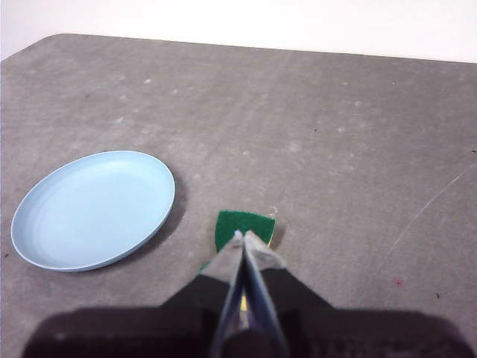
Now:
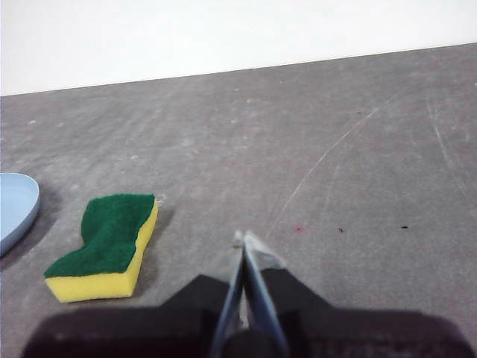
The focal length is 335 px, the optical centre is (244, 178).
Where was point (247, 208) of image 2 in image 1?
[352, 245]
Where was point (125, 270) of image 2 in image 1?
hidden
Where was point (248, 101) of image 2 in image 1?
[356, 103]
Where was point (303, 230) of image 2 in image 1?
[403, 286]
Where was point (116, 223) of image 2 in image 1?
hidden
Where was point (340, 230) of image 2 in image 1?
[437, 295]
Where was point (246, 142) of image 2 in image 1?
[353, 161]
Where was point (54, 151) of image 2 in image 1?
[173, 127]
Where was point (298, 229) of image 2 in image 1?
[398, 283]
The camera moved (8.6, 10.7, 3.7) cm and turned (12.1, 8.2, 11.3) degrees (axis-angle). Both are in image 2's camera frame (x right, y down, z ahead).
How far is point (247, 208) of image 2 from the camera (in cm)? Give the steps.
Same point in image 1: (352, 245)
Lens distortion: small
Corrected for the turn = (352, 245) rotated by (-12.1, -8.2, -11.3) degrees = (324, 299)
Parallax in y = 299 - 208 = 91 px
Pixels from centre = 299 - 178 = 121 px
Depth = (focal length × move down - pixels from centre × move ahead) / parallax = (335 × 10.7 - 121 × 3.7) / 91 = (3584.5 - 447.7) / 91 = 3136.8 / 91 = 34.5 cm
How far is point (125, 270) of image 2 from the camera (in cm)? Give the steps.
Same point in image 1: hidden, so can't triangulate
Depth by eye ≈ 24.5 cm
